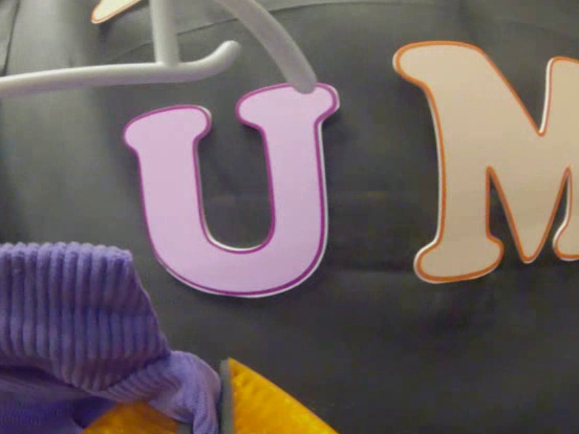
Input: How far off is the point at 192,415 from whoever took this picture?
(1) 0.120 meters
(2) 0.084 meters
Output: 2
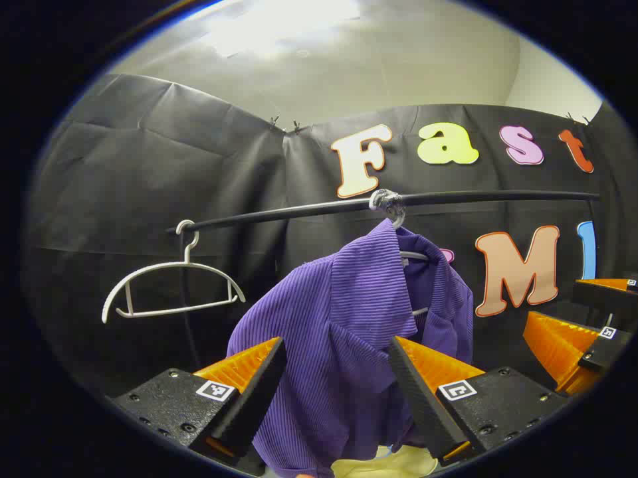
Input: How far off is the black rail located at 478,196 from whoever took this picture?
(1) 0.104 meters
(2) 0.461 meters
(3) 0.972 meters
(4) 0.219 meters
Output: 4
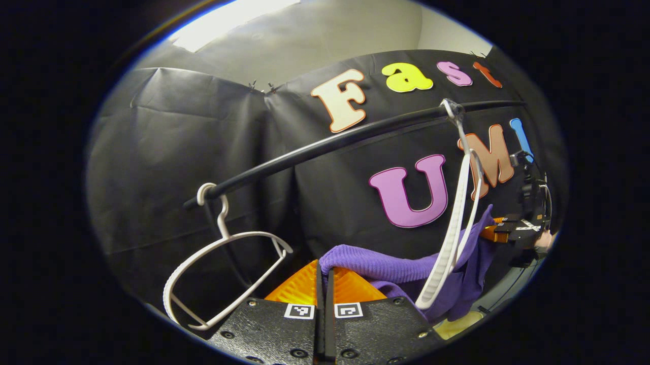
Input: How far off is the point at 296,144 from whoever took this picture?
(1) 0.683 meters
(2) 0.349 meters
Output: 1
